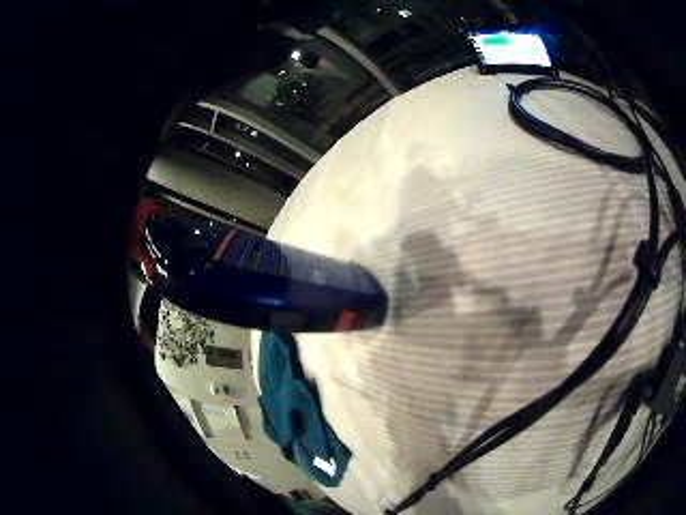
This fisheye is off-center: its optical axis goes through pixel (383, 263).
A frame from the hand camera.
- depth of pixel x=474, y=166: 10.0 centimetres
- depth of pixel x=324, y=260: 10.3 centimetres
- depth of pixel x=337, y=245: 19.3 centimetres
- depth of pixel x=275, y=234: 56.0 centimetres
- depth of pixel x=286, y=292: 7.2 centimetres
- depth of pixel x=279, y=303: 6.9 centimetres
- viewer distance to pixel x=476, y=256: 8.6 centimetres
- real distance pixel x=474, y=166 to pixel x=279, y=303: 15.4 centimetres
